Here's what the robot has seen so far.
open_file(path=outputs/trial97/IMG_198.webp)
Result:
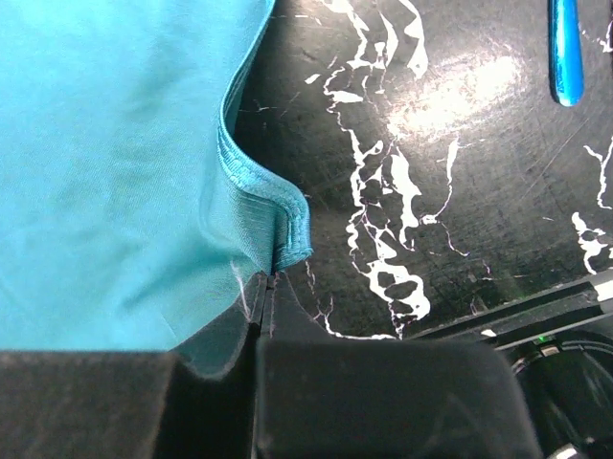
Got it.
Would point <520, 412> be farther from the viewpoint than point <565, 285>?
No
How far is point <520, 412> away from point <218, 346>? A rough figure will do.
About 6cm
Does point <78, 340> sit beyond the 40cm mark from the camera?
No
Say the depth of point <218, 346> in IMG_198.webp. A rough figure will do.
About 8cm
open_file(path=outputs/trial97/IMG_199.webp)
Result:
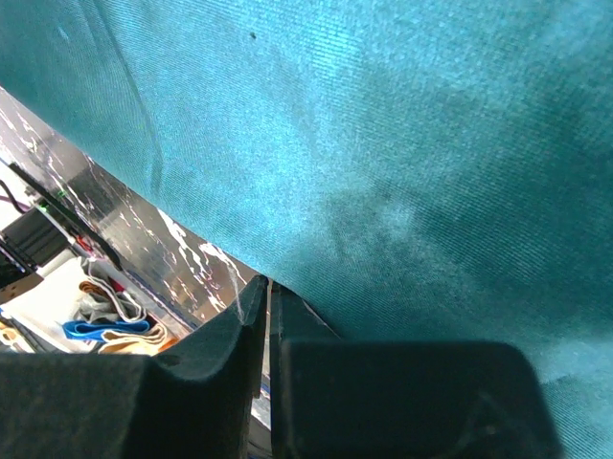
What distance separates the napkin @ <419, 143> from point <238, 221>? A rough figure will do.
About 7cm
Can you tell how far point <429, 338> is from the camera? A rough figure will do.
About 10cm
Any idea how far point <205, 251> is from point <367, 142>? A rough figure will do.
About 14cm
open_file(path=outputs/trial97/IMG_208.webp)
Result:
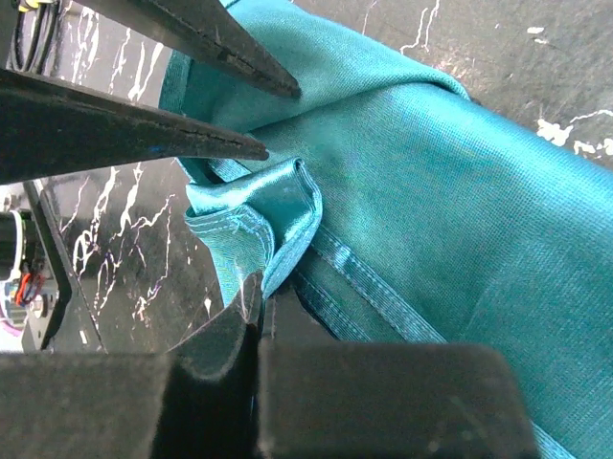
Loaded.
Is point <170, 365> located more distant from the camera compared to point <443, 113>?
No
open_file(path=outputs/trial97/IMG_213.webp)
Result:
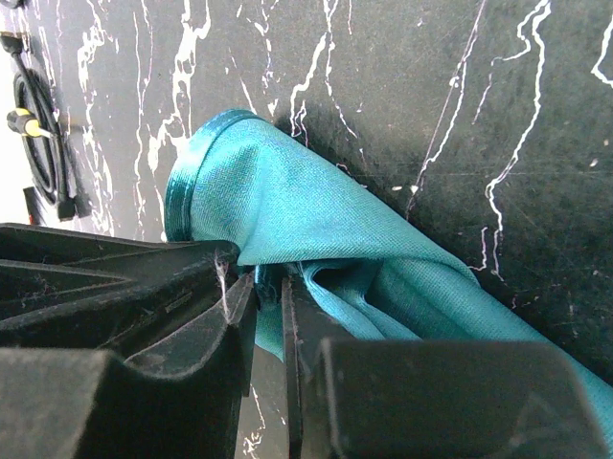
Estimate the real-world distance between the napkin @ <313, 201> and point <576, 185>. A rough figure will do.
About 6cm
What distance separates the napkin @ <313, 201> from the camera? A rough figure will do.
About 12cm
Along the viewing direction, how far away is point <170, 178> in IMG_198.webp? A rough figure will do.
About 21cm
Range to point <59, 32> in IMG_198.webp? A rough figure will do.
About 18cm
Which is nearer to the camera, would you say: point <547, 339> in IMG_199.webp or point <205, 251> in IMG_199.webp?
Point <547, 339> in IMG_199.webp
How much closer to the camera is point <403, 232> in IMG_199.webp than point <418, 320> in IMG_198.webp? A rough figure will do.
15cm
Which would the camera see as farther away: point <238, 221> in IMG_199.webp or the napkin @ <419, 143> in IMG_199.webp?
Point <238, 221> in IMG_199.webp
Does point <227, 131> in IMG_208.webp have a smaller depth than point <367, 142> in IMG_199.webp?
No
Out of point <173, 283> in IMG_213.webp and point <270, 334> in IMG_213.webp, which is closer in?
Point <173, 283> in IMG_213.webp
